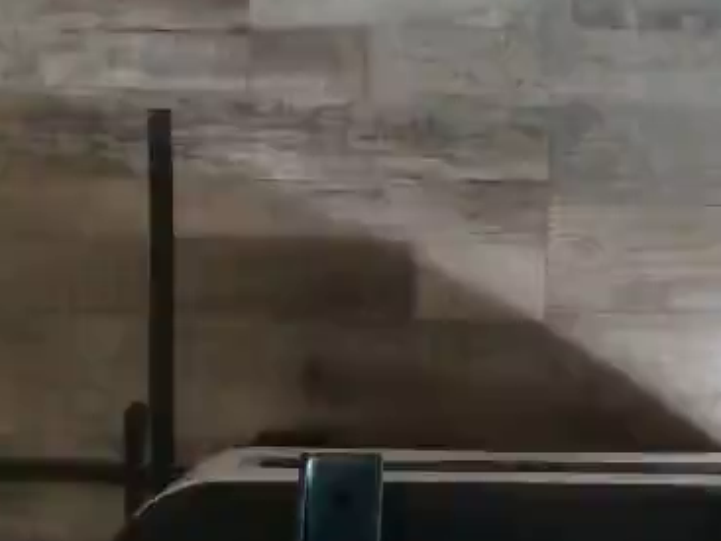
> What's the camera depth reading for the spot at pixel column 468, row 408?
964 mm
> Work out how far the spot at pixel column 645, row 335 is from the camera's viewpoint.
944 mm
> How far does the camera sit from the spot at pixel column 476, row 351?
961 mm
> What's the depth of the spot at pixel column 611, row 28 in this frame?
937 mm
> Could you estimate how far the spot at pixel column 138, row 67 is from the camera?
986 mm
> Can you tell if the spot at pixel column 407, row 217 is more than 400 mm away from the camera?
yes
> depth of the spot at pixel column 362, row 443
975 mm
